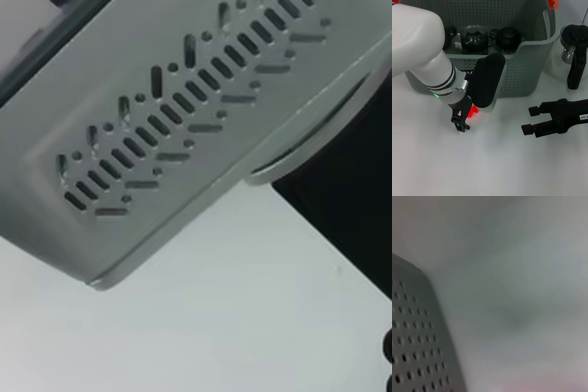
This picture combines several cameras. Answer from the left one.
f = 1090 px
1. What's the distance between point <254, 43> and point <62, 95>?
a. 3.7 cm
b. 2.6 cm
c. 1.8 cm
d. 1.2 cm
a. 3.7 cm
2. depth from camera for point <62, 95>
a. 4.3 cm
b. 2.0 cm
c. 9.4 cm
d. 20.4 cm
d. 20.4 cm
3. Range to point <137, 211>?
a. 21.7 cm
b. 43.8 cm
a. 21.7 cm
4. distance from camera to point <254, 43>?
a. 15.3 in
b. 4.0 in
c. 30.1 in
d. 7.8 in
d. 7.8 in
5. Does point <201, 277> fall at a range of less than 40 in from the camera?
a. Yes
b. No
a. Yes
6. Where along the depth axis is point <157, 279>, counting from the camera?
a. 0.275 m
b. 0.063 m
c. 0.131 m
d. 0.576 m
d. 0.576 m
